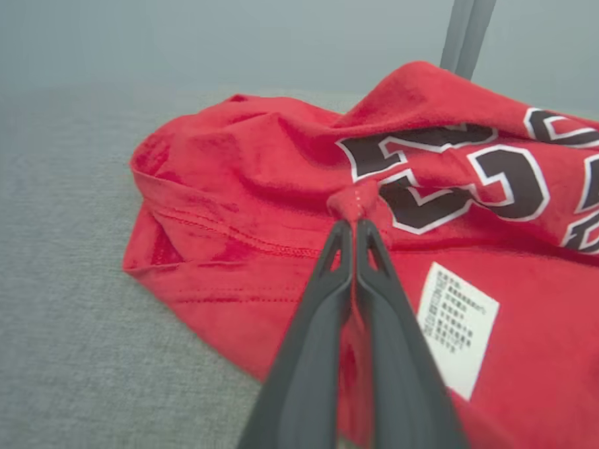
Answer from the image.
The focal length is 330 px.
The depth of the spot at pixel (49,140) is 27.6 centimetres.
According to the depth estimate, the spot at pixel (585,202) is 14.2 centimetres from the camera.
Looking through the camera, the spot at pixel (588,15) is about 43.2 centimetres away.
